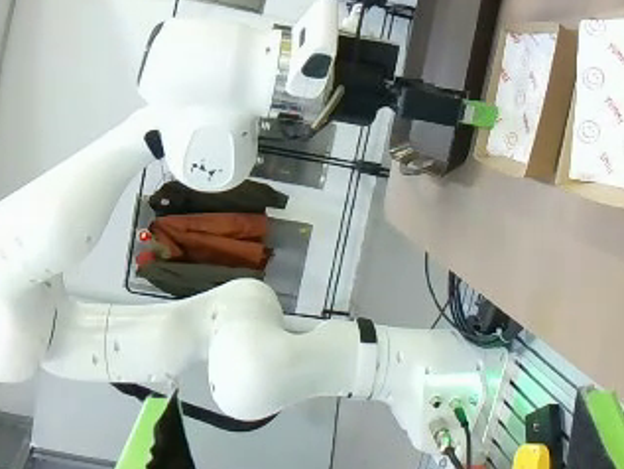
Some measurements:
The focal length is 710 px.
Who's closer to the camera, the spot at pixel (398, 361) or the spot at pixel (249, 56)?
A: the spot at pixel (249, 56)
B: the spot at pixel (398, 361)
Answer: A
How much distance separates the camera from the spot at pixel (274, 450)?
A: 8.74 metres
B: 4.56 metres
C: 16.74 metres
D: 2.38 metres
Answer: B
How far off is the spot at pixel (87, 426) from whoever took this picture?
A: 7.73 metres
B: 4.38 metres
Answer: B
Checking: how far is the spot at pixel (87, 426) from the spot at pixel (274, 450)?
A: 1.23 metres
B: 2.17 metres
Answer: A
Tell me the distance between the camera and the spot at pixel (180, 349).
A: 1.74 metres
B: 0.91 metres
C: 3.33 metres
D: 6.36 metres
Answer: B
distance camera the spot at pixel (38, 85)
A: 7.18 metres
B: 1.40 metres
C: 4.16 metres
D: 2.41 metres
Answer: C
